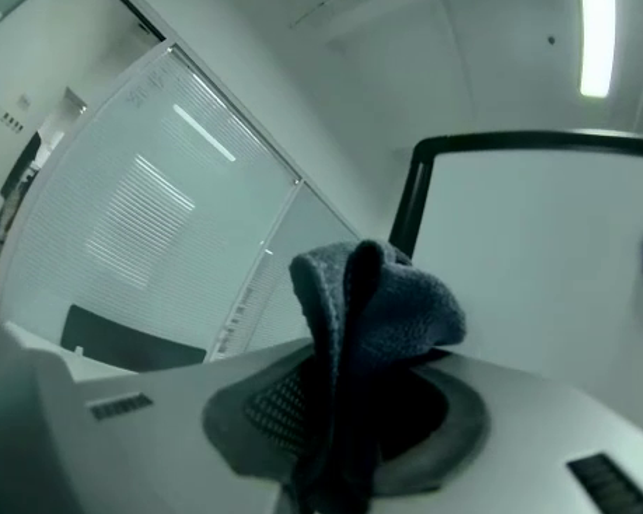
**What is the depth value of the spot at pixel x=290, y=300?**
Approx. 174.1 centimetres.

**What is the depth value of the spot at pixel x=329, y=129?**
Approx. 168.8 centimetres.

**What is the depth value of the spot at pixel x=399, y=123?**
Approx. 206.9 centimetres.

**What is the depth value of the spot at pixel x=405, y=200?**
Approx. 14.8 centimetres.

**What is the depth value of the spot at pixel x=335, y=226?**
Approx. 198.1 centimetres.

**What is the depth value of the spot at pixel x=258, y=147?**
Approx. 130.9 centimetres.

